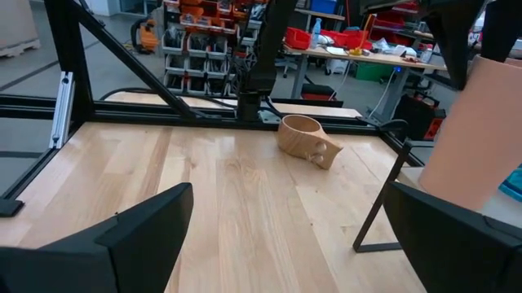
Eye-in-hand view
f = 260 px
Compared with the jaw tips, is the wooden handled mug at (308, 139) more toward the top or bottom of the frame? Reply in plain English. The wooden handled mug at (308, 139) is nearer the top of the frame than the jaw tips.
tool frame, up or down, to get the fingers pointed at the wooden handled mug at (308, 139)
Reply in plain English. You'd move down.
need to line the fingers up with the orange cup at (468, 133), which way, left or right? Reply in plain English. Right, as far as I can tell.
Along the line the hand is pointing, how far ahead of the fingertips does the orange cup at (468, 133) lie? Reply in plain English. That'd be 122 mm.
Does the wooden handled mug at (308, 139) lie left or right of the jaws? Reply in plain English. Should be right.
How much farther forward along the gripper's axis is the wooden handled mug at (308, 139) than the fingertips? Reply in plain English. 406 mm from the fingertips.
